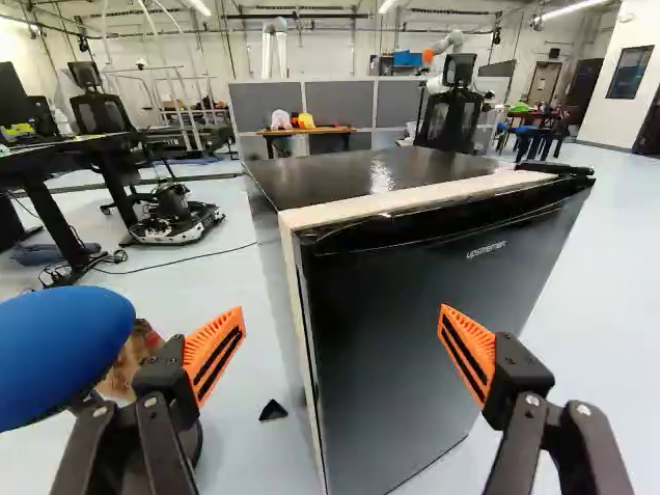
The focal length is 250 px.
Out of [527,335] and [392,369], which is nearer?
[392,369]

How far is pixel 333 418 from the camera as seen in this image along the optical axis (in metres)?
0.337

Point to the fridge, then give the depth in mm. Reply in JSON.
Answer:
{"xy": [412, 330], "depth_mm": 315}

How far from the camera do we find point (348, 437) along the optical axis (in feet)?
1.246

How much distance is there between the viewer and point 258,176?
0.405 meters

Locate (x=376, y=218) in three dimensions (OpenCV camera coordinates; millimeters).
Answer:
(45, -28, 242)

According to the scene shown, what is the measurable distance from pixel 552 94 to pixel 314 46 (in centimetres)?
589.1

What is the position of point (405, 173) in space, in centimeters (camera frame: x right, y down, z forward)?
(12.0, -11.6, 39.4)

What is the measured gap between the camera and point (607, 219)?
2094 mm

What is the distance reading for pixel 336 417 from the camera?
33.9cm

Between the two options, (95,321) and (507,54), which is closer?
(95,321)

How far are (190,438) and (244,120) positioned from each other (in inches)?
119.32

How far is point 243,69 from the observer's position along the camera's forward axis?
601.9cm

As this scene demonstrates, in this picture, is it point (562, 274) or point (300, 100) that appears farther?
point (300, 100)

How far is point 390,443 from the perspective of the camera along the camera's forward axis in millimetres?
463

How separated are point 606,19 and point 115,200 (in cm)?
928.1

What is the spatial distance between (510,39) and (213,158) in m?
7.353

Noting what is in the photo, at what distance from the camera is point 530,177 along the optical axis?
35.8 cm
